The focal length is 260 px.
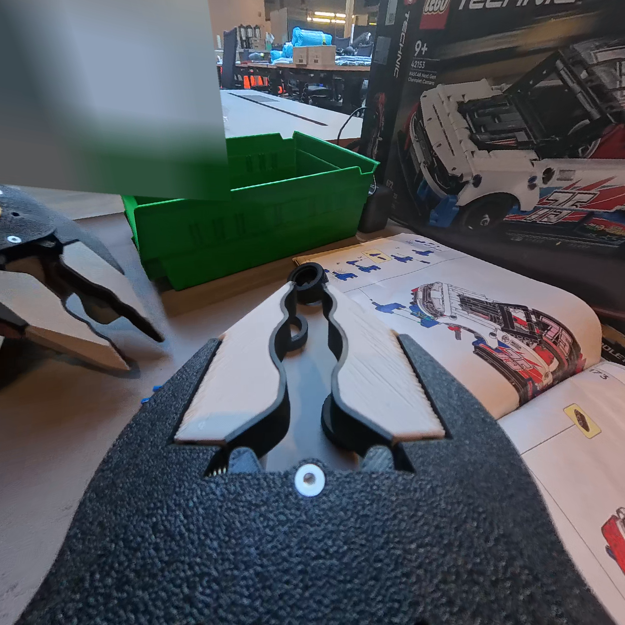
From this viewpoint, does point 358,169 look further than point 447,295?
Yes

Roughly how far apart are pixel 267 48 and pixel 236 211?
20.782ft

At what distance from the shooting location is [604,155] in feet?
0.698

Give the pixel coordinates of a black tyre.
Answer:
(308, 276)

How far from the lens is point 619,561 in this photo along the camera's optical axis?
0.133 meters

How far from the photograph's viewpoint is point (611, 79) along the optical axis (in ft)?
0.649

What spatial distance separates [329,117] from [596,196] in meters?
0.741

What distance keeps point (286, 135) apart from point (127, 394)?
59.5 centimetres

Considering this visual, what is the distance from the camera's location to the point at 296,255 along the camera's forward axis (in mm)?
361

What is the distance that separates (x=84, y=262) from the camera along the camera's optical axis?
208mm

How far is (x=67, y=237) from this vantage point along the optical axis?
209 millimetres

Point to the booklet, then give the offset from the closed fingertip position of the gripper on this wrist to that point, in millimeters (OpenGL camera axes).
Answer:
[507, 304], offset (178, -7, -86)

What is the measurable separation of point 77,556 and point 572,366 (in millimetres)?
307

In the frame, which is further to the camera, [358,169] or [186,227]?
[358,169]

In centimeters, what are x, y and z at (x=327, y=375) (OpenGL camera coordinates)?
(1.3, -5.4, -22.7)

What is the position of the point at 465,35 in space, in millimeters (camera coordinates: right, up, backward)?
(158, 286, -271)

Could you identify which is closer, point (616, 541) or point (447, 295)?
point (616, 541)

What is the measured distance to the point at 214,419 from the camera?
0.067 metres

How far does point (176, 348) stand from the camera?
24.3 centimetres
